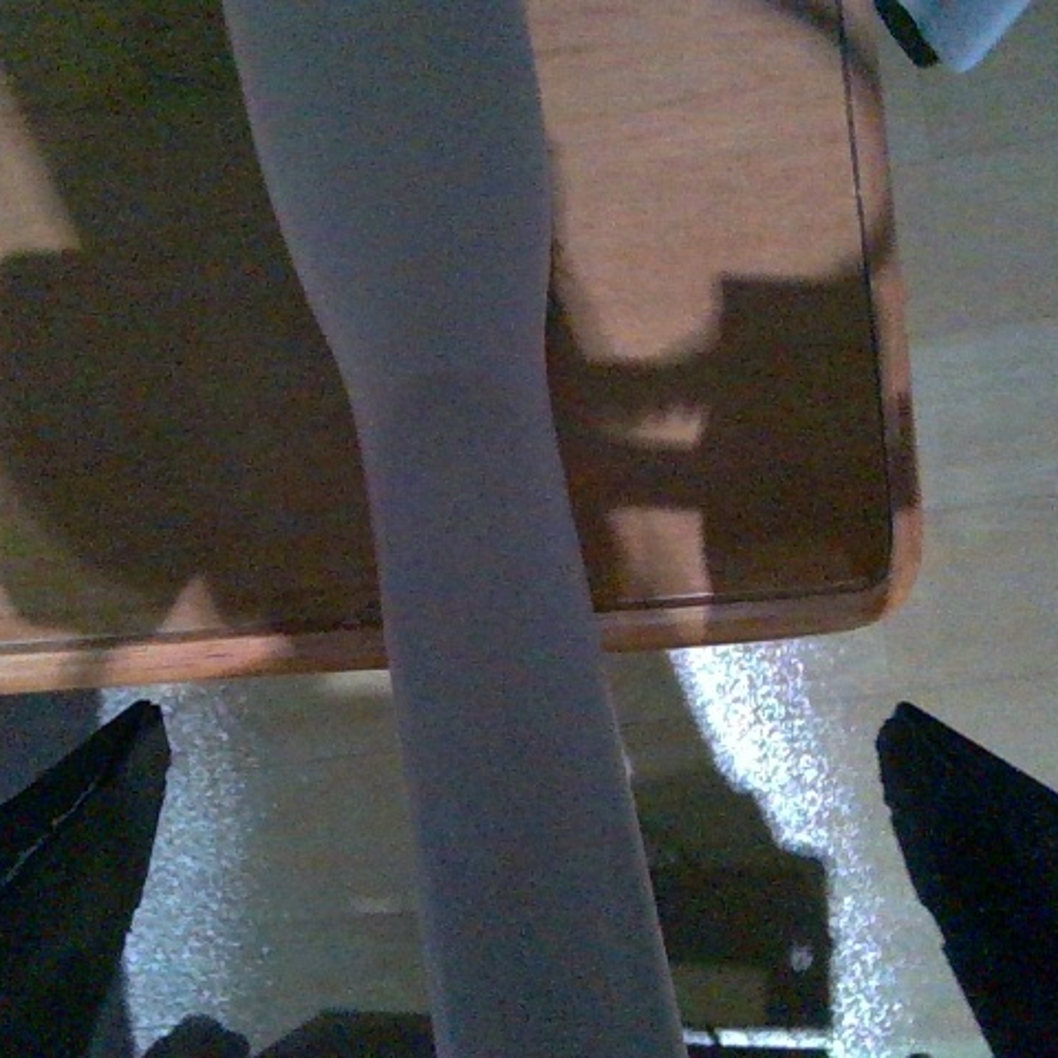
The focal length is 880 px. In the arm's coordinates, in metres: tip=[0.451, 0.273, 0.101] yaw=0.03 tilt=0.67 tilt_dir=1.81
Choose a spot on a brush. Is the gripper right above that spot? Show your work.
Brush: pixel (435, 439)
Spot straight below the gripper: (514, 736)
Error right in the image ~ -0.011 m
Error up in the image ~ 0.036 m
Image right, in the arm's axes = (cos(yaw), sin(yaw)) = (cos(0.03), sin(0.03)) = (1.000, 0.030)
Image up, in the arm's axes = (-sin(yaw), cos(yaw)) = (-0.030, 1.000)
Move = error right * image right + error up * image up = -0.011 * (1.000, 0.030) + 0.036 * (-0.030, 1.000) = (-0.012, 0.036) m
Target = tip + move = (0.451, 0.273) + (-0.012, 0.036) = (0.439, 0.309) m
Distance to move = sqrt((-0.012)**2 + 0.036**2) = 0.038 m
Lined up (within 0.02 m)? 0.038 >= 0.02, so no
